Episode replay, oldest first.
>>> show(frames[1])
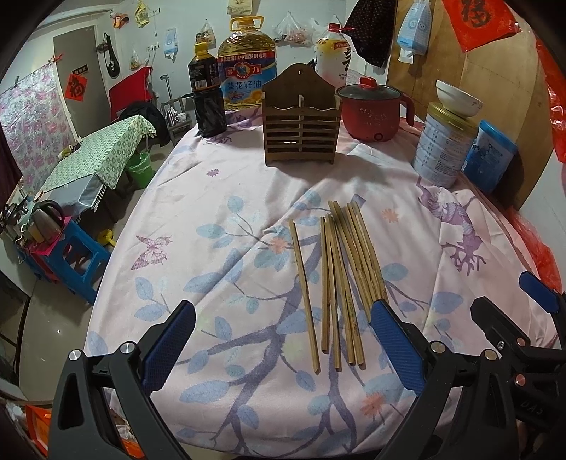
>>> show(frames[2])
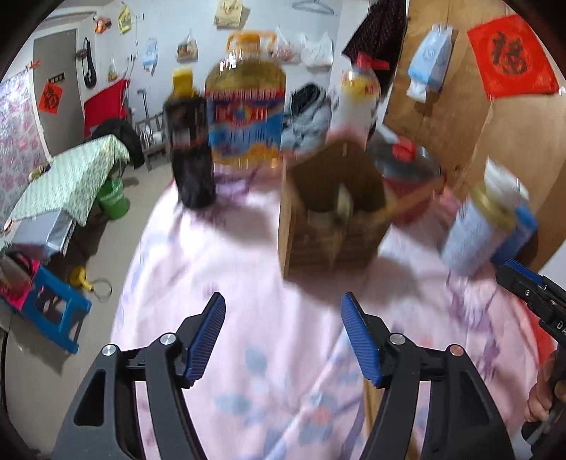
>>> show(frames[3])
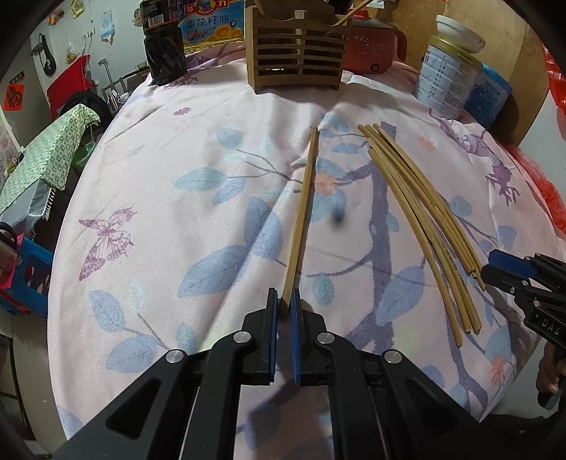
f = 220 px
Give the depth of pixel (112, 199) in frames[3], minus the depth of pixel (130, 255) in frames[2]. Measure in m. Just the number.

-1.019

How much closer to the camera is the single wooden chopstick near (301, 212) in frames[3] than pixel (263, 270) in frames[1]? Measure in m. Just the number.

0.115

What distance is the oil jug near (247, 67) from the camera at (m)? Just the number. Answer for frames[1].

0.435

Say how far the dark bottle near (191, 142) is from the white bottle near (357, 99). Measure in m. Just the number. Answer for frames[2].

0.335

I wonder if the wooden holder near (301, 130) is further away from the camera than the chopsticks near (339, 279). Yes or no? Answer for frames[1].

Yes.

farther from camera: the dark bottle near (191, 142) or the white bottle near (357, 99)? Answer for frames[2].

white bottle

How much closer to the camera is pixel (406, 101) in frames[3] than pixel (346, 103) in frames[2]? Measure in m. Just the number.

0.076

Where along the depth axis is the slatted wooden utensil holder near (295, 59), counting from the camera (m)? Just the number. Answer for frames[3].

0.232

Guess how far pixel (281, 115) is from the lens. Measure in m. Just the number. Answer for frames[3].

0.229

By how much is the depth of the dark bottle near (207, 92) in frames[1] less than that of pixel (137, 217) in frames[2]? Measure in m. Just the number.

0.974

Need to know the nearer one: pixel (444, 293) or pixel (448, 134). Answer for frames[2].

pixel (444, 293)

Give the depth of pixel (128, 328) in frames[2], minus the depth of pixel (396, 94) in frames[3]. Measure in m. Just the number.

-0.088

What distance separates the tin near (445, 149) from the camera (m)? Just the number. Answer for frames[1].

0.336

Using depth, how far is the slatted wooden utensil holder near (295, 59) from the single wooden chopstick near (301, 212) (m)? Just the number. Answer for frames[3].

0.249

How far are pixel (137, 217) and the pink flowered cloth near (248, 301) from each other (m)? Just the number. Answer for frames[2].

1.564

